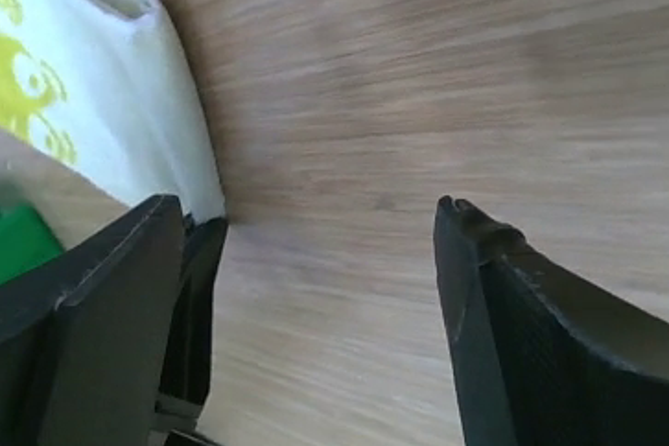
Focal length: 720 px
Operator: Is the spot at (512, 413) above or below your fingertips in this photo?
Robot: below
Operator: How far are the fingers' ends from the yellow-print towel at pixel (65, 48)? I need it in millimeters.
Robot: 180 mm
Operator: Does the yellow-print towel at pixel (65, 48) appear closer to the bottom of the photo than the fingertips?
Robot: no
